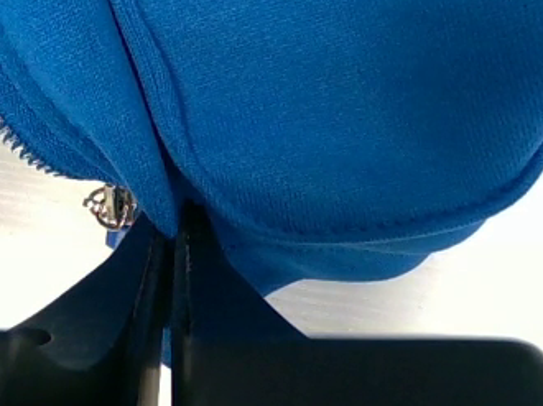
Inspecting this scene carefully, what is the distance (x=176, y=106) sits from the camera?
0.11 metres

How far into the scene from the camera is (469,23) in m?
0.10

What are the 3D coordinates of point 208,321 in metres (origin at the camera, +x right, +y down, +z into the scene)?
(-0.008, 0.015, 0.082)

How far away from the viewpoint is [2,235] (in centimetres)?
18.9

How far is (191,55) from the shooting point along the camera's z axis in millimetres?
106

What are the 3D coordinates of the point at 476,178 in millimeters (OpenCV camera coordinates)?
(36, -5, 117)

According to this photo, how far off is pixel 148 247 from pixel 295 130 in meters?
0.03

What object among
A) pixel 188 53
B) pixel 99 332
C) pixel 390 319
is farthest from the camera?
pixel 390 319

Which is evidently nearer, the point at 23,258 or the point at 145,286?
the point at 145,286

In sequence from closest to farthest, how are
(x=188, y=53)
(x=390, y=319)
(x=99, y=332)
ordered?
(x=99, y=332)
(x=188, y=53)
(x=390, y=319)

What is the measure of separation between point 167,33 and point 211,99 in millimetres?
14

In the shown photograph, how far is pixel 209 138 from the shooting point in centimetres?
11.4

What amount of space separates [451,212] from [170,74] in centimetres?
5.7

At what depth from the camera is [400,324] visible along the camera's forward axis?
177mm

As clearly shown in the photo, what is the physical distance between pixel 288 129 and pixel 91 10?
39mm

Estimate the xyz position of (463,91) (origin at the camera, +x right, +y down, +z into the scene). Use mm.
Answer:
(31, -19, 109)

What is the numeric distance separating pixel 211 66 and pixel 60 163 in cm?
3.9

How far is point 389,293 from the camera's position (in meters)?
0.17

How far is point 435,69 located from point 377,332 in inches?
3.61

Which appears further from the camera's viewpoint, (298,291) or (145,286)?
(298,291)

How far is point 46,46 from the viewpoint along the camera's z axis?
104 millimetres

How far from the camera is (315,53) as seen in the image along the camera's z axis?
0.11 metres

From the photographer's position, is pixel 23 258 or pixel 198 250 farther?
pixel 23 258
